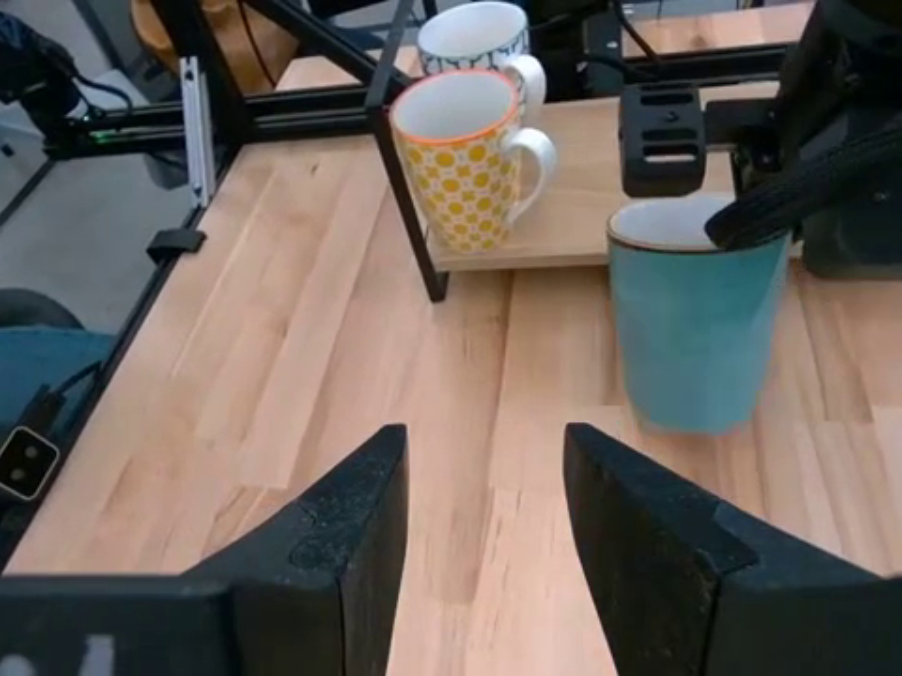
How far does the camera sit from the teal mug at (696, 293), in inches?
11.2
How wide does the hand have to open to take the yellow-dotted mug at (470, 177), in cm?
8.4
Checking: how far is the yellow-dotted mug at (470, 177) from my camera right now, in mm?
392
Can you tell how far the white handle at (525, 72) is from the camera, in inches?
17.0
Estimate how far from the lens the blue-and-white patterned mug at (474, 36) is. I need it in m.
0.445
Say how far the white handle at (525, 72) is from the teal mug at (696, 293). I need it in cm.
23.0
